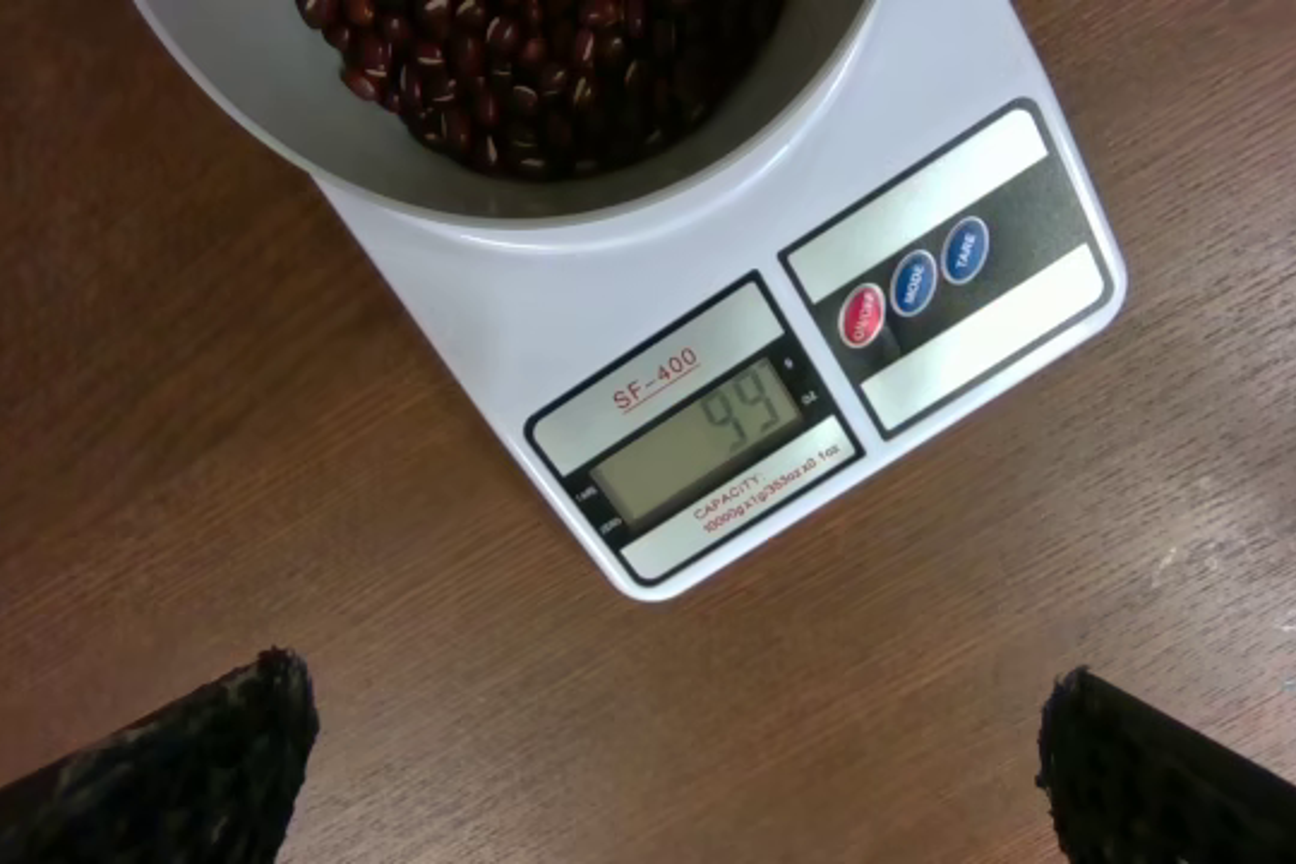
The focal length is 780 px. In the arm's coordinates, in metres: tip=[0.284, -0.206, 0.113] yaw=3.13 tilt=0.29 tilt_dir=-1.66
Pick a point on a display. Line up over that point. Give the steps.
Display: pixel (721, 428)
Going straight down, the gripper lands at: (680, 497)
Offset right in the picture ≈ 0.010 m
Offset up in the picture ≈ 0.018 m
Picture right, in the arm's axes = (cos(yaw), sin(yaw)) = (cos(3.13), sin(3.13)) = (-1.000, 0.012)
Picture up, in the arm's axes = (-sin(yaw), cos(yaw)) = (-0.012, -1.000)
Move = offset right × picture right + offset up × picture up = 0.010 × (-1.000, 0.012) + 0.018 × (-0.012, -1.000) = (-0.010, -0.018) m
Goal = tip + move = (0.284, -0.206) + (-0.010, -0.018) = (0.274, -0.224) m
Distance to move = √((-0.010)² + (-0.018)²) = 0.021 m
Already lined up (within 0.02 m)? 0.021 ≥ 0.02, so no
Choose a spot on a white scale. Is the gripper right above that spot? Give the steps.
White scale: pixel (716, 339)
Going straight down, the gripper lands at: (680, 497)
Offset right in the picture ≈ 0.009 m
Offset up in the picture ≈ 0.040 m
Picture right, in the arm's axes = (cos(yaw), sin(yaw)) = (cos(3.13), sin(3.13)) = (-1.000, 0.012)
Picture up, in the arm's axes = (-sin(yaw), cos(yaw)) = (-0.012, -1.000)
Move = offset right × picture right + offset up × picture up = 0.009 × (-1.000, 0.012) + 0.040 × (-0.012, -1.000) = (-0.009, -0.040) m
Goal = tip + move = (0.284, -0.206) + (-0.009, -0.040) = (0.275, -0.246) m
Distance to move = √((-0.009)² + (-0.040)²) = 0.041 m
Lined up (within 0.02 m)? 0.041 ≥ 0.02, so no
